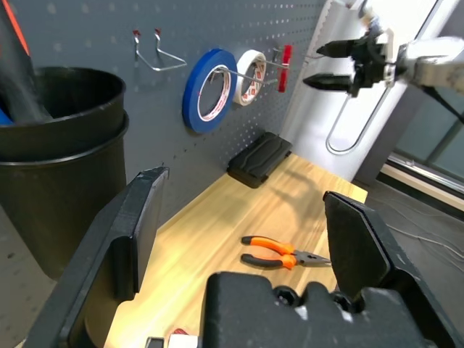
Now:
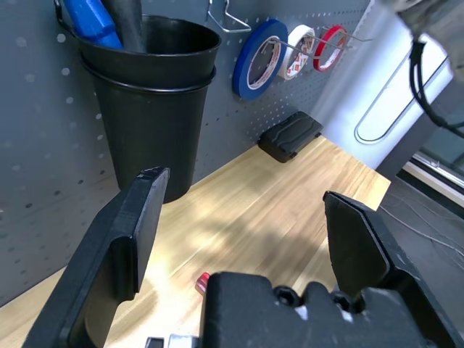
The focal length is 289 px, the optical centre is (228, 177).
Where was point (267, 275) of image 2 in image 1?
hidden
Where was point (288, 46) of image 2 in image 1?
[235, 74]
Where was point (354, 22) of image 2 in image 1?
[306, 40]
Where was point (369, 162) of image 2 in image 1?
[344, 173]
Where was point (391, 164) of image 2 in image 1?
[368, 170]
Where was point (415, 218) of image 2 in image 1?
[401, 219]
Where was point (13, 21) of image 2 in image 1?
out of view
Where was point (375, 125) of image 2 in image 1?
[345, 135]
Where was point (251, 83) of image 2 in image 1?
[204, 114]
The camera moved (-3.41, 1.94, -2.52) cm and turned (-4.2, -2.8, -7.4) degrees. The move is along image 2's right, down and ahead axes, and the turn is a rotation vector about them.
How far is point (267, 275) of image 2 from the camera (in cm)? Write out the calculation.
Same point in image 1: hidden, so can't triangulate
Depth by eye ≈ 43.3 cm
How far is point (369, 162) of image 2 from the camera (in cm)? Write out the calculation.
Same point in image 1: (344, 173)
Lens distortion: small
With the camera's turn undone = (344, 173) rotated by (4.2, 2.8, 7.4) degrees = (362, 168)
Parallax in x = 362 - 369 = -7 px, too small to triangulate
Depth by eye ≈ 109.3 cm
